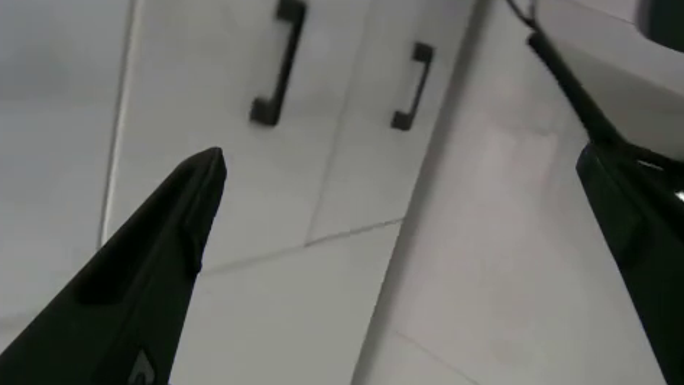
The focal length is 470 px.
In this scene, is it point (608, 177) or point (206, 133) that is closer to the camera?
point (608, 177)

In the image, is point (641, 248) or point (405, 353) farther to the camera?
point (405, 353)

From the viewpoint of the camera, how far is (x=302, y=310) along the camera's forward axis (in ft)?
1.594

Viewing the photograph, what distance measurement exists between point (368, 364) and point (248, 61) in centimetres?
57.5

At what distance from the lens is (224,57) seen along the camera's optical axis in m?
0.329

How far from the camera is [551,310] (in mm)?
631

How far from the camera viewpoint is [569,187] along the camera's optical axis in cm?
60.8

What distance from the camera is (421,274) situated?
0.706 meters

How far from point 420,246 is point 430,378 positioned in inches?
7.97

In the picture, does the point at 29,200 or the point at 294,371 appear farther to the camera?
the point at 294,371

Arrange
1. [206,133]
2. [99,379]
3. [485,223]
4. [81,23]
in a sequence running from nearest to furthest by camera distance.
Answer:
[99,379], [81,23], [206,133], [485,223]

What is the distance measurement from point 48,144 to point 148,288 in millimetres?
222

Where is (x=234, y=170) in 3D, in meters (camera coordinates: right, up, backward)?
(-0.081, 0.017, -0.369)

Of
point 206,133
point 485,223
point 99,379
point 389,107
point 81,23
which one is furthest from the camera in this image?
point 485,223

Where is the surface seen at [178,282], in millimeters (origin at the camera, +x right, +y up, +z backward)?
(-33, -19, -99)

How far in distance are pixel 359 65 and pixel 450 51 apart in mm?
169

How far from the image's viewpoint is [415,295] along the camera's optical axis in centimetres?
71.2

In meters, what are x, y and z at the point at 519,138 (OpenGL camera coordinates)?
(0.241, 0.073, -0.624)

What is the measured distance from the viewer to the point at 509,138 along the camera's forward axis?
2.066 feet

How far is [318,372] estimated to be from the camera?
0.555 m

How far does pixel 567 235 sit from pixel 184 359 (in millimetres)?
493

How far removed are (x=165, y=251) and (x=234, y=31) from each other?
0.269 meters

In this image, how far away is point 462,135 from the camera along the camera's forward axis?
0.655 metres
